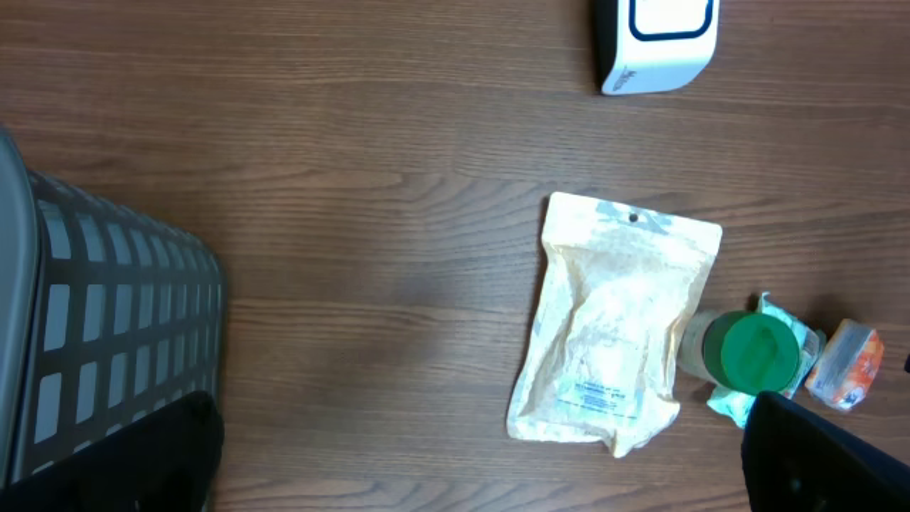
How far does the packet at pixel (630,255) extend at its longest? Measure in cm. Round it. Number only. 22
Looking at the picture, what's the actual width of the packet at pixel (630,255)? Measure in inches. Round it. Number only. 5
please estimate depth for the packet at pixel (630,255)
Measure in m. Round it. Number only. 0.42
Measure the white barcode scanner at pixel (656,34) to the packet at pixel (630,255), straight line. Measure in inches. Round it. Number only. 7
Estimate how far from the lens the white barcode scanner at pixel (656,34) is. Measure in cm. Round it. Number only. 38
